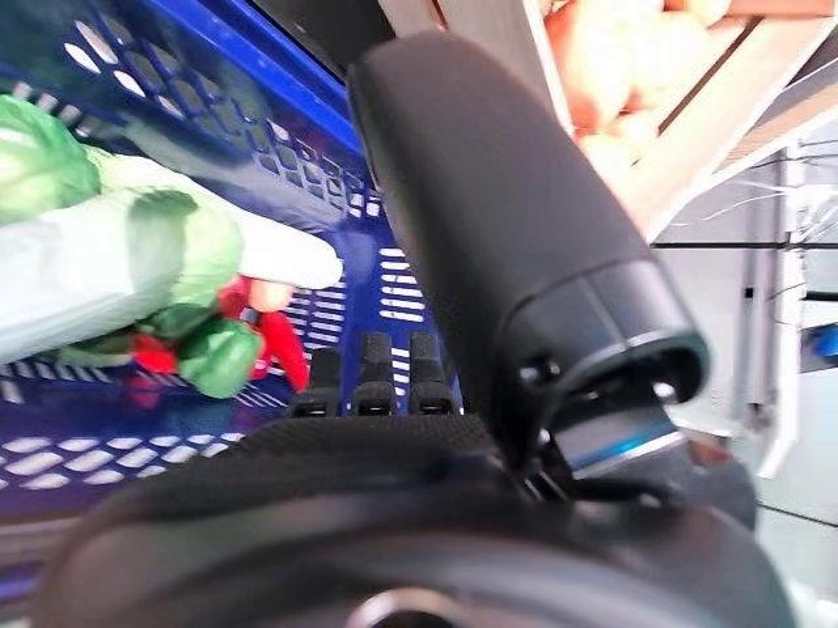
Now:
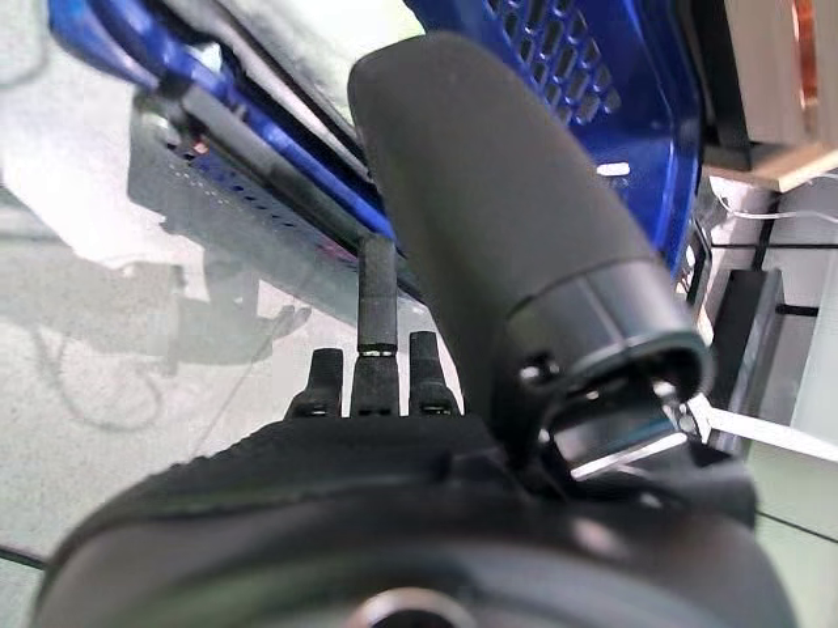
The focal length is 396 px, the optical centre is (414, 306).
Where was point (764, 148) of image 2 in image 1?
hidden
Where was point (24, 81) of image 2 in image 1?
out of view
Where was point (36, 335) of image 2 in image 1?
out of view
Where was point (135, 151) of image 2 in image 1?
out of view
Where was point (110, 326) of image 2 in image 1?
out of view
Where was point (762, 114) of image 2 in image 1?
hidden
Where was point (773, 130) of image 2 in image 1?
hidden
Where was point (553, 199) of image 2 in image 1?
on the gripper
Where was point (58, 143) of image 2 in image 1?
out of view
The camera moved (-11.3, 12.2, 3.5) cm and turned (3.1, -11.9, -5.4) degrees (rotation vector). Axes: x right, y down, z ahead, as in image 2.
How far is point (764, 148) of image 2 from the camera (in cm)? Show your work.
In image 1: hidden, so can't triangulate
Depth: about 37.4 cm
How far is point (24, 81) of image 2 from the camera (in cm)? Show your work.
In image 1: out of view, so can't triangulate
Depth: about 31.8 cm
